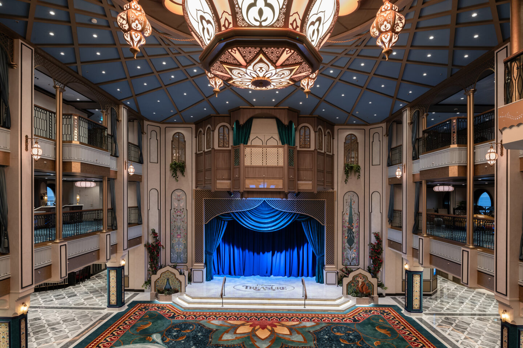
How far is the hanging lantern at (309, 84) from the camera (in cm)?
329.3
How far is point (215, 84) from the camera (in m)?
3.348
